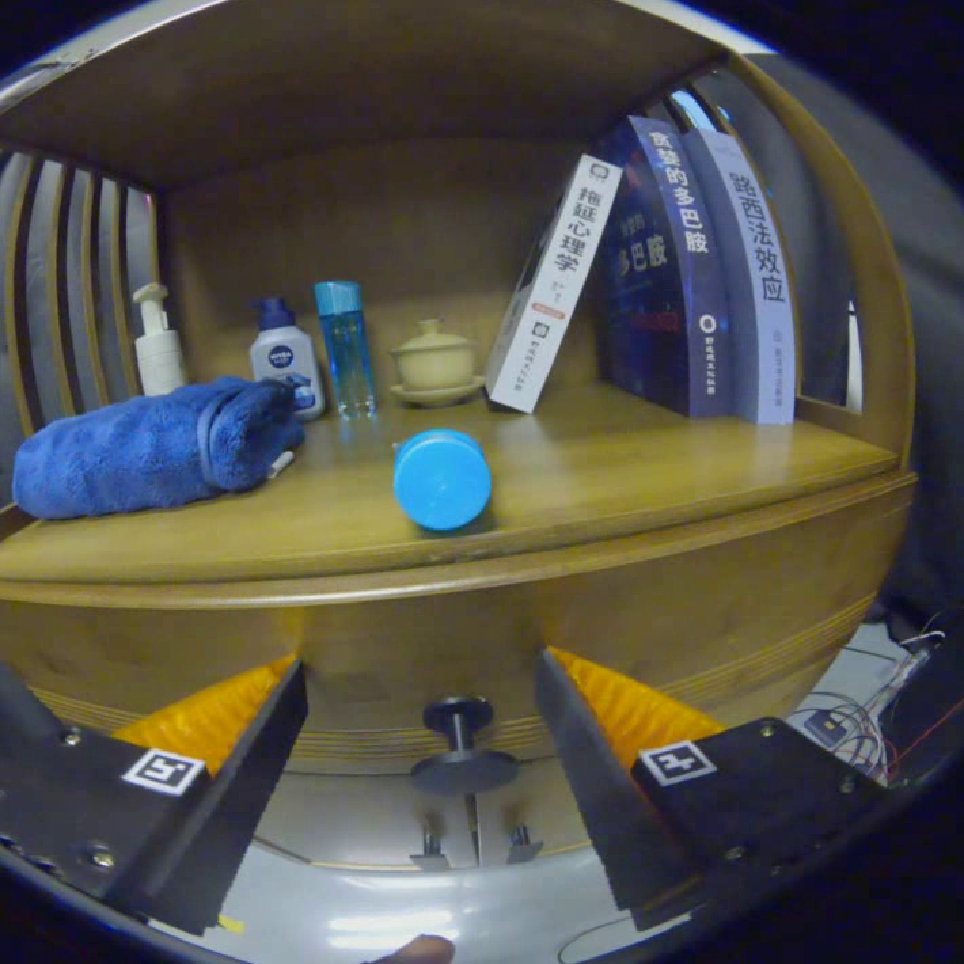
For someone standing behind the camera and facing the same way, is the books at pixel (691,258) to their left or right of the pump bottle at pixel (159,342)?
Right.
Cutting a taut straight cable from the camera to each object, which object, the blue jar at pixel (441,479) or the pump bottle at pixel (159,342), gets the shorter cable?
The blue jar.
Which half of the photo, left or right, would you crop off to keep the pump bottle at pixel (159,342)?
Right.
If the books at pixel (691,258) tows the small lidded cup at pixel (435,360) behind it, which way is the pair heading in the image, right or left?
Right.
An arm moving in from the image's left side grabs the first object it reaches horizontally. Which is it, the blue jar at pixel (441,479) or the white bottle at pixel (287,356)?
The white bottle.
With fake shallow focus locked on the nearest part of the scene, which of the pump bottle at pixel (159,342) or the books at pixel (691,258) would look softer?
The pump bottle.
